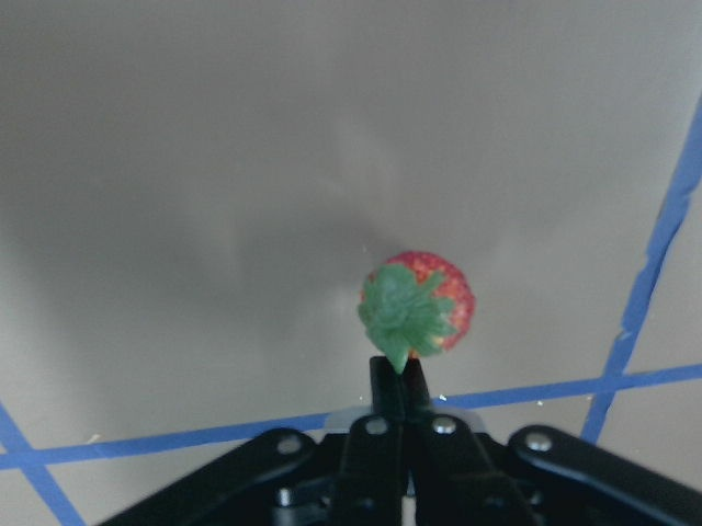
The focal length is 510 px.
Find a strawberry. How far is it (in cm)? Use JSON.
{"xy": [418, 300], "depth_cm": 14.8}
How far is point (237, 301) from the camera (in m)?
0.167
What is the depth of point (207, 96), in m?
0.128
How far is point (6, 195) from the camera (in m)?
0.136
